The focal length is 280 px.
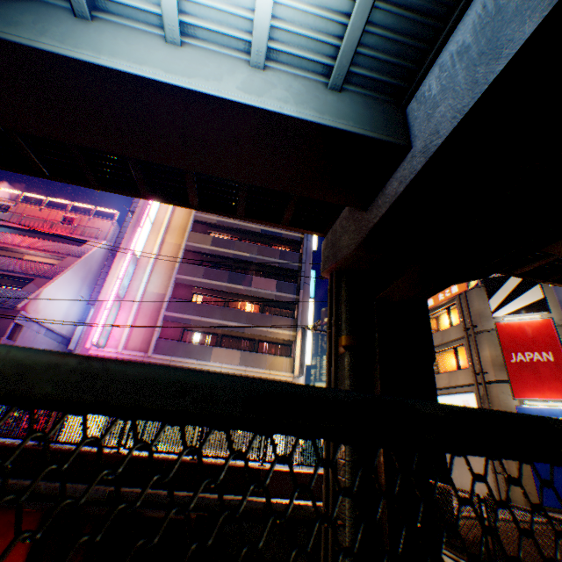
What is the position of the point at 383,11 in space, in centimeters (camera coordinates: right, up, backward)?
(194, 511, -534)

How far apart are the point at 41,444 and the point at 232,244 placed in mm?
18158

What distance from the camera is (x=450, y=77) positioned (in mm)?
5035

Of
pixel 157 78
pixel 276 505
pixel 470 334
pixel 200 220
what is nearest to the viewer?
pixel 157 78

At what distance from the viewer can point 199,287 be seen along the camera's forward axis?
23.6 m

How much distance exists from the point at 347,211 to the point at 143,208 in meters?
20.7

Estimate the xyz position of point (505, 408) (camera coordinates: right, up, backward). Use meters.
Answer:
(12.24, -6.97, -15.34)

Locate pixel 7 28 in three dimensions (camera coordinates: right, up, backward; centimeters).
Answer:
(-493, 455, -507)

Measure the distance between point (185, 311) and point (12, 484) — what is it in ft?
46.0

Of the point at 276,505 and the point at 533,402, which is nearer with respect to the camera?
the point at 276,505

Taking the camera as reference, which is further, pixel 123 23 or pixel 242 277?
pixel 242 277

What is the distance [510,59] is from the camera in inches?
150

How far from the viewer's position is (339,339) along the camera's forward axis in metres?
9.38

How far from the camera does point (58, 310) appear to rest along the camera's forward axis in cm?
2233

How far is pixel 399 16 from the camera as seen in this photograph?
17.6ft

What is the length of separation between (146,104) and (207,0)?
226 centimetres

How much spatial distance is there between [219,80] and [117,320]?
62.7 feet

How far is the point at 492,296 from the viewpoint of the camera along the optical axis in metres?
17.9

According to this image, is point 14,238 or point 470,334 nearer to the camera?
point 470,334

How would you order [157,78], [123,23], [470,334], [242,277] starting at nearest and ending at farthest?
1. [157,78]
2. [123,23]
3. [470,334]
4. [242,277]

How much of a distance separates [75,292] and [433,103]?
28.2 meters

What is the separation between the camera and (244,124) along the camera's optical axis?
5.91 meters

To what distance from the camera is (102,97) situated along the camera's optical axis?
5.70m
